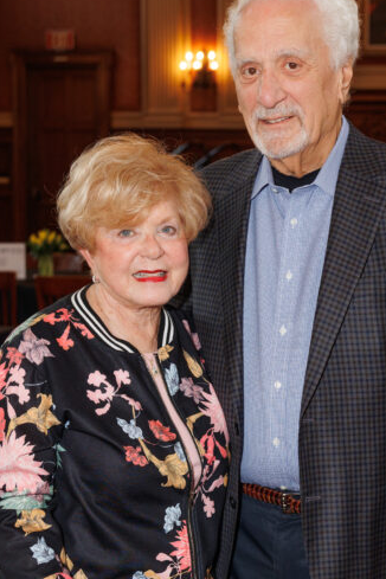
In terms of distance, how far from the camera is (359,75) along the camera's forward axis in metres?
12.0

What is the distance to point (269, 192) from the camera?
2005 millimetres

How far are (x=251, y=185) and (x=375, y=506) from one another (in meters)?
0.62

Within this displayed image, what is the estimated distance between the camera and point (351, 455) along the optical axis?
1794 millimetres

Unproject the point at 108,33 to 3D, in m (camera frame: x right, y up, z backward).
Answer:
(-0.98, 2.97, -13.35)

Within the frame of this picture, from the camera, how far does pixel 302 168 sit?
6.34 ft

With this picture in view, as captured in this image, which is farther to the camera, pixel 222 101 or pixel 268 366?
pixel 222 101

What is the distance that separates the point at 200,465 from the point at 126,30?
11909mm

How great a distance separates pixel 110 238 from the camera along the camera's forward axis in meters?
1.82

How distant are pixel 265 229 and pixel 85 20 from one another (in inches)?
471

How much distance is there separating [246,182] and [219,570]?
0.70m

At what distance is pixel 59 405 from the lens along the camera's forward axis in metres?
1.73

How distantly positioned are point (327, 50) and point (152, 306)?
1.69ft

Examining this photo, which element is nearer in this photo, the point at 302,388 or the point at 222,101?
the point at 302,388

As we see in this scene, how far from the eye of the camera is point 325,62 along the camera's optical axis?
74.0 inches

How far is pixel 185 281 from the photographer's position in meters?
2.08

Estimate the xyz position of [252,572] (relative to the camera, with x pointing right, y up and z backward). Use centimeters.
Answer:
(11, -51, -194)

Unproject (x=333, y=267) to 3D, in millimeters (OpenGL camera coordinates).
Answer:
(231, 37, -1822)

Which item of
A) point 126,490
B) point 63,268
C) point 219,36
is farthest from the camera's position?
point 219,36

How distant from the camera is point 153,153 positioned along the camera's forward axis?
6.04ft

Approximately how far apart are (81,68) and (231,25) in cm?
1181

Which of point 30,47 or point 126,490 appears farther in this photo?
point 30,47

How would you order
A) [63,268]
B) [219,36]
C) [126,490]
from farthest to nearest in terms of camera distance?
1. [219,36]
2. [63,268]
3. [126,490]
